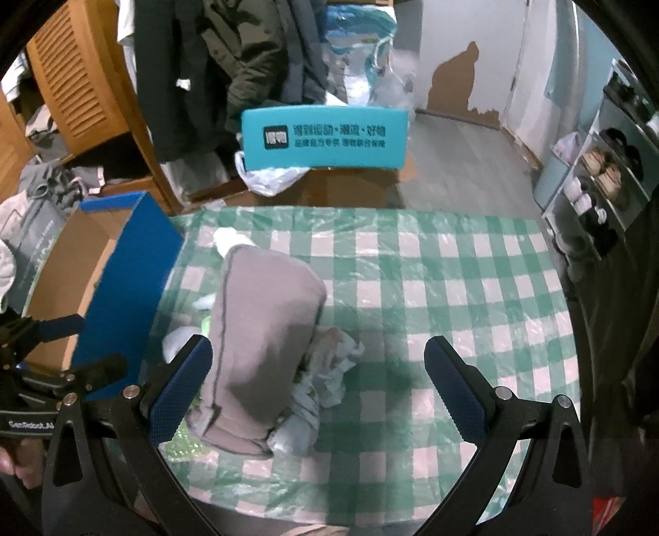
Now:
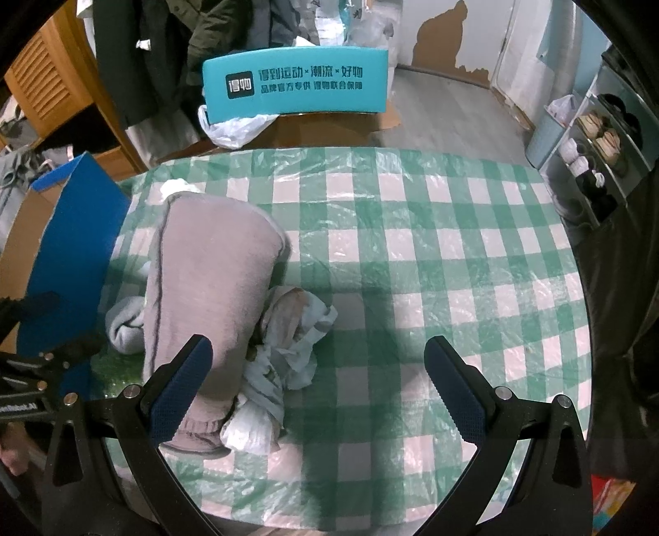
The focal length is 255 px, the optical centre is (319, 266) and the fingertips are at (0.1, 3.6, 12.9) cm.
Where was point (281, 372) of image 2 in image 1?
[320, 392]
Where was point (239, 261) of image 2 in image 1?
[290, 305]
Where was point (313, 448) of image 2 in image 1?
[339, 456]
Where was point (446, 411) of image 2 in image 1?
[448, 428]
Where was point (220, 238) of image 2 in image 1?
[274, 285]
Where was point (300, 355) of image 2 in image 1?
[335, 380]
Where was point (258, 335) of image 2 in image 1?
[303, 363]
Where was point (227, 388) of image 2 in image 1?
[278, 403]
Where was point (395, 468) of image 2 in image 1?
[406, 473]
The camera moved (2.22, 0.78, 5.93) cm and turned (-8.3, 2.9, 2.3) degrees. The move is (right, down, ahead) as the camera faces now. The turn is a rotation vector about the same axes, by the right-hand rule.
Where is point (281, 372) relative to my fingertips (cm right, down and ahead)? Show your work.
Match in image 1: (320, 392)
Lens distortion: too large to triangulate
Depth by eye ≈ 18.3 cm
Right of the camera ≈ -2.9 cm
Down from the camera ≈ 8.1 cm
Offset = (right, down, depth) - fingertips = (-2.9, 8.1, 18.3) - (0.1, 3.6, 12.9) = (-3.0, 4.5, 5.4) cm
Between the fingers? no
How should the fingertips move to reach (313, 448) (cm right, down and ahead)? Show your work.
Match in image 1: (339, 456)
Lens distortion: too large to triangulate
Depth by eye ≈ 17.4 cm
Right of the camera ≈ -0.5 cm
Down from the camera ≈ 15.3 cm
Offset = (right, down, depth) - fingertips = (-0.5, 15.3, 17.4) - (0.1, 3.6, 12.9) = (-0.6, 11.7, 4.5) cm
Between the fingers? no
